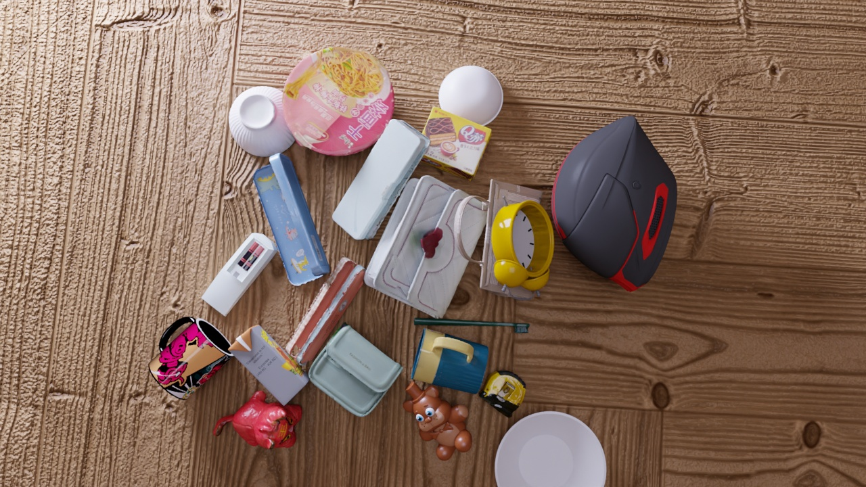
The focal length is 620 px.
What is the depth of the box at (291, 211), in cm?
100.1
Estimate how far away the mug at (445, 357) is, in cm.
96.4
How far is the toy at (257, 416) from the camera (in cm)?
95.9
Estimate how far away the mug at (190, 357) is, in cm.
98.1
